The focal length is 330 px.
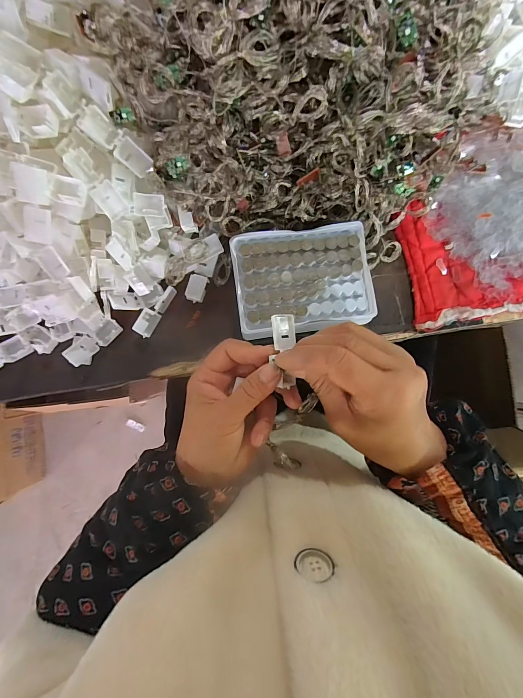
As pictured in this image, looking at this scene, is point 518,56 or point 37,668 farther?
point 518,56

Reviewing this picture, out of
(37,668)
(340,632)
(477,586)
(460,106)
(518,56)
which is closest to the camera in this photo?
(340,632)

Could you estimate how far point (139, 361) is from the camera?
0.33 meters

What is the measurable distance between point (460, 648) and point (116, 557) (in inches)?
8.97

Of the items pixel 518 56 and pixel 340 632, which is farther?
pixel 518 56

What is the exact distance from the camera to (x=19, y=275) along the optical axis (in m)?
0.29

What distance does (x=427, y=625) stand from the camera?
162 mm

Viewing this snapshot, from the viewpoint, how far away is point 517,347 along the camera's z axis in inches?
44.86

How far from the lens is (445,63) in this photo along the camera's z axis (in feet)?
0.87

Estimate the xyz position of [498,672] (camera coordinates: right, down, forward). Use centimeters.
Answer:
(10.5, 14.3, 14.4)

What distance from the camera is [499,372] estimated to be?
801 millimetres

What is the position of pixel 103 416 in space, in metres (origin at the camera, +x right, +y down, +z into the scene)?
(-0.489, 0.210, 1.013)

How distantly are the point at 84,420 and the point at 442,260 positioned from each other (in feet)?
3.38

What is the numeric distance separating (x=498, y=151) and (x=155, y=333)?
16.34 inches

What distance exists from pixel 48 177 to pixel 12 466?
89.2 cm

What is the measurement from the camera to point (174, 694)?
153mm

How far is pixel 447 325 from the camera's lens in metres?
0.34

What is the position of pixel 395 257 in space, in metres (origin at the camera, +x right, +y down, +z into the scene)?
(0.143, -0.098, 0.348)

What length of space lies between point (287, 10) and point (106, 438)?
1.08m

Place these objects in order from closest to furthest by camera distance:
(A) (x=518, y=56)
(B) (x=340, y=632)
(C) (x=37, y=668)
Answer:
(B) (x=340, y=632) → (C) (x=37, y=668) → (A) (x=518, y=56)

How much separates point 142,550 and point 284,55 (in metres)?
0.38

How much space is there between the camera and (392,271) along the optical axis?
0.35 metres

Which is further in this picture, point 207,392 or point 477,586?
point 207,392
